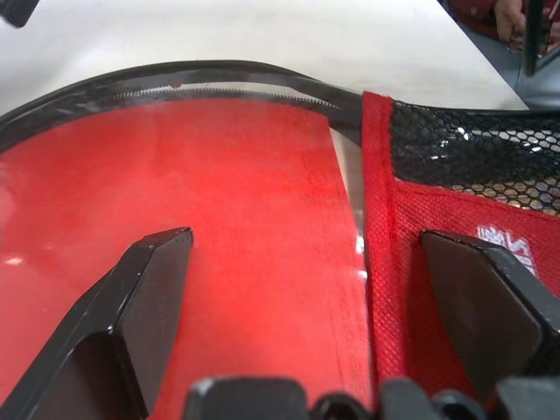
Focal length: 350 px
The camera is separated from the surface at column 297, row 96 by 14.5 centimeters.
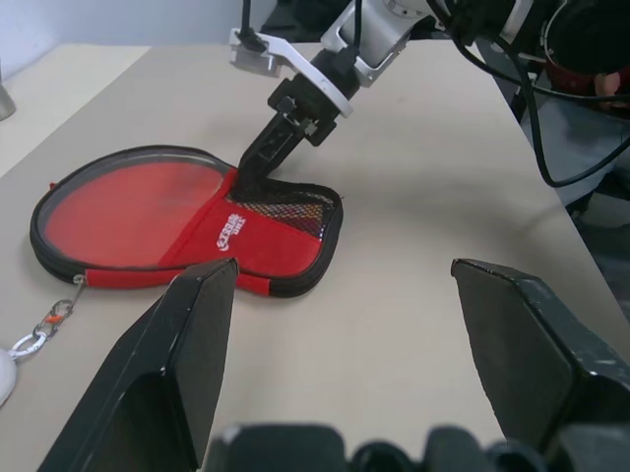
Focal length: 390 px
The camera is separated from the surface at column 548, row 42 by 25.9 centimeters.
